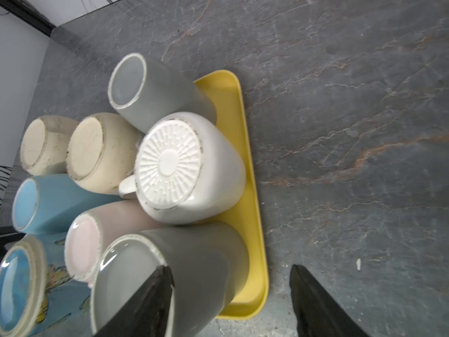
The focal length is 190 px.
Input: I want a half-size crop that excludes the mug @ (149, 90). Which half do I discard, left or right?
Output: Left.
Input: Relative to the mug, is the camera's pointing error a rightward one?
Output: Yes.
